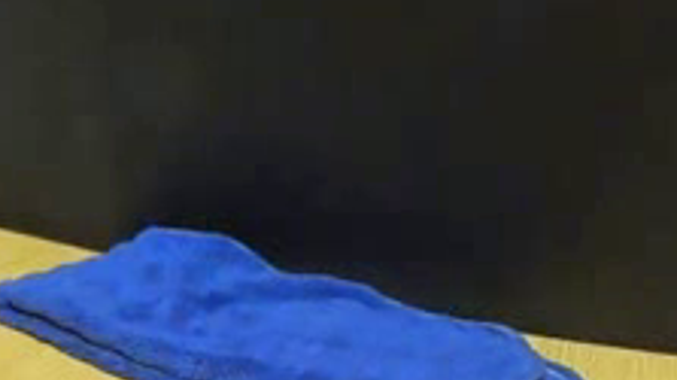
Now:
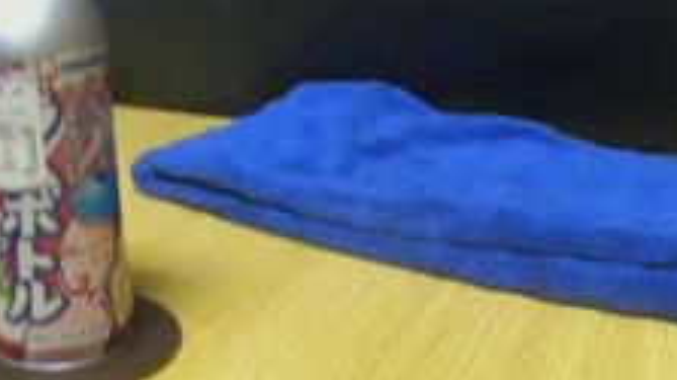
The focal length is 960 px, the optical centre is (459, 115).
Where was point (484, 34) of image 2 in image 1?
[313, 195]
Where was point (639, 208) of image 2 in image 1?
[432, 378]
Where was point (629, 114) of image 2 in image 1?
[441, 276]
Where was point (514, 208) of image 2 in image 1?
[318, 364]
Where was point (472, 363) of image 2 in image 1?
out of view
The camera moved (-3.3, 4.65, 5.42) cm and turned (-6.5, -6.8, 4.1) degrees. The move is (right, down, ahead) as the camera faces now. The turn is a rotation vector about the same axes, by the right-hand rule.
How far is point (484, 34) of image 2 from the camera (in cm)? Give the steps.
Same point in image 1: (313, 195)
Lens distortion: too large to triangulate
Estimated depth ≈ 56.5 cm
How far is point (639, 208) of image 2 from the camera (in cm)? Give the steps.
Same point in image 1: (432, 378)
Lens distortion: too large to triangulate
Estimated depth ≈ 45.0 cm
